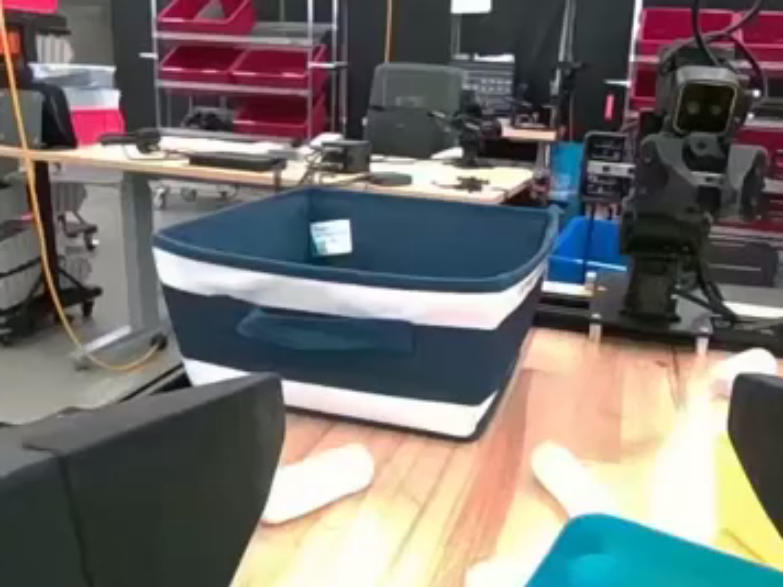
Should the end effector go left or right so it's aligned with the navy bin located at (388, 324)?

Left, I think.

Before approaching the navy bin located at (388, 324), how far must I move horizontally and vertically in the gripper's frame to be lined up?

Go 0.053 metres to the left and 0.129 metres down.

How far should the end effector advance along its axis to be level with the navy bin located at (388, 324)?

I'd say 0.340 metres.

